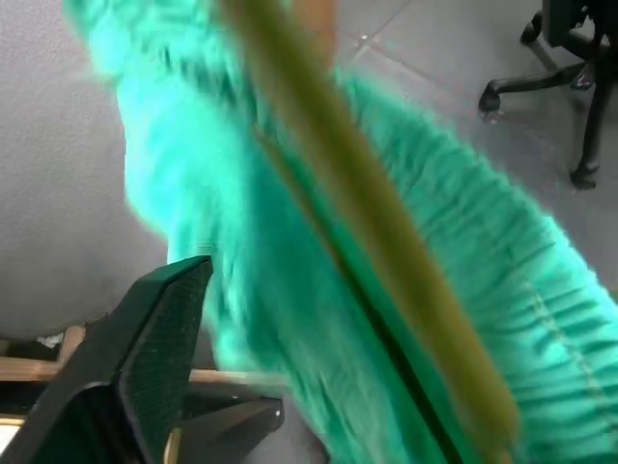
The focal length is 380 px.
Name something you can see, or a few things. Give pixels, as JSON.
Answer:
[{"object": "wire hanger", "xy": [386, 252]}]

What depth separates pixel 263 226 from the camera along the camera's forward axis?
0.110m

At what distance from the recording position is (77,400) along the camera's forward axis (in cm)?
5.4

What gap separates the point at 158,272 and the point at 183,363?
25mm

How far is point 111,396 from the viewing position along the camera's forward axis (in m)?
0.058

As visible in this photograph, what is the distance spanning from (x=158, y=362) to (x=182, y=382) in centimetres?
2.2

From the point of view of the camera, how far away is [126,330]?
0.068 m

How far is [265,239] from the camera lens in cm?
11.1

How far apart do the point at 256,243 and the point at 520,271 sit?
0.233 ft

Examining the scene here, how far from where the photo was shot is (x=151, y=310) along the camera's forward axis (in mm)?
73

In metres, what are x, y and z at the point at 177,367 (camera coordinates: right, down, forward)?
(-0.029, 0.030, 0.085)

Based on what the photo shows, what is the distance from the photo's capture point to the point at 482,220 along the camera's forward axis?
99mm

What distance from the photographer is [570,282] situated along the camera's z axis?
9.5 cm

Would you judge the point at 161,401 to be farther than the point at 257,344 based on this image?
No

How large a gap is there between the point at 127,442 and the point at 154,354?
1.5cm

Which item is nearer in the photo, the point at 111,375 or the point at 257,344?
the point at 111,375

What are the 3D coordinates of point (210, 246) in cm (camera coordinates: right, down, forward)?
(-3.2, 0.4, 12.6)
